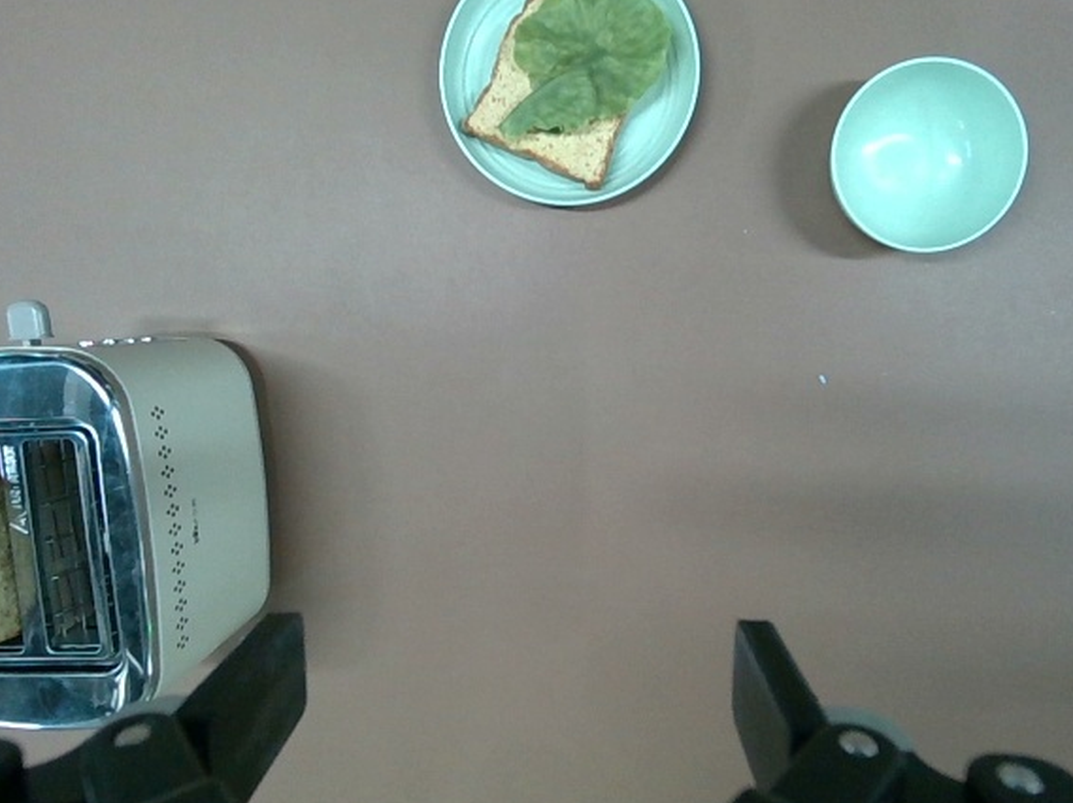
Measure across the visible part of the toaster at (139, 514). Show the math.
True span ≈ 17.9 cm
Opposite edges: (8, 514), (266, 514)
Apparent span = 266 − 8 = 258 px
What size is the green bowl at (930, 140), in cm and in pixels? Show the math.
True span ≈ 13.4 cm
Opposite edges: (830, 154), (1026, 154)
Apparent span = 1026 − 830 = 196 px
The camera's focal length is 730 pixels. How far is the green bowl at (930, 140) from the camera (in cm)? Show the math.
Distance from the camera = focal length × true span ÷ apparent span = 730 × 13.4 ÷ 196 = 49.9 cm
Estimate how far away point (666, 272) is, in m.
0.587
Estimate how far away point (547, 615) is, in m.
0.625
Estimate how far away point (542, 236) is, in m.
0.592
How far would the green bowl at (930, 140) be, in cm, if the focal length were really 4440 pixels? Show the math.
Distance from the camera = focal length × true span ÷ apparent span = 4440 × 13.4 ÷ 196 = 303.6 cm
